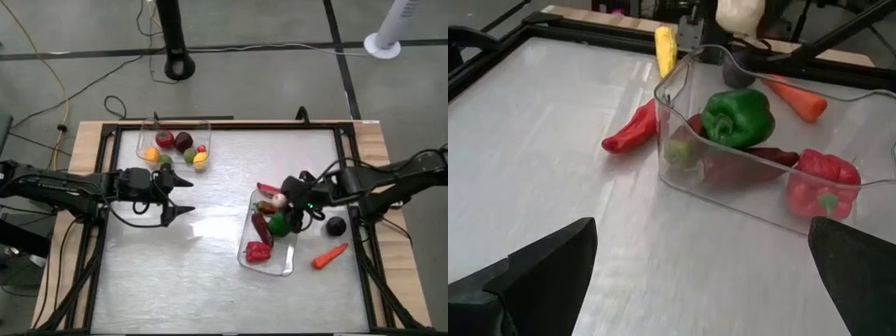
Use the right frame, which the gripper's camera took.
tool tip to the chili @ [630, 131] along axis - 11 in
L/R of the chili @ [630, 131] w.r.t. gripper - left
